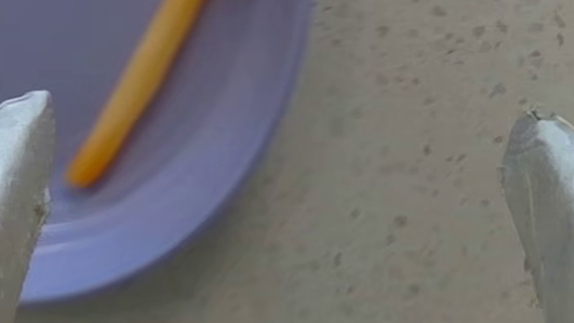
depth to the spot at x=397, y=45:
19.3 cm
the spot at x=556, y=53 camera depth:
19.2 cm
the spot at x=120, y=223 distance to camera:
20.6 cm
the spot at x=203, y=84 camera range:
19.6 cm
